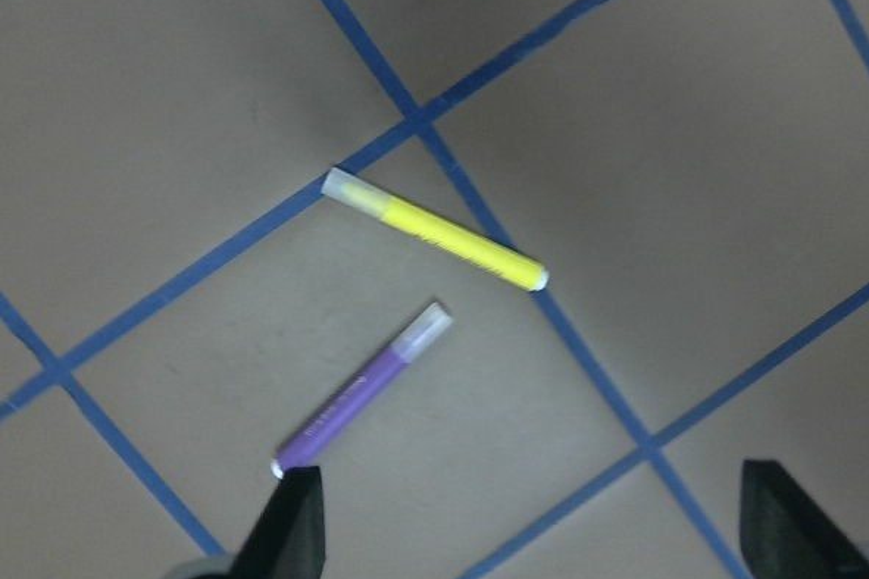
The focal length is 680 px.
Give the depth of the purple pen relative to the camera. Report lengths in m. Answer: about 0.379 meters
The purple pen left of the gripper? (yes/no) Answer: yes
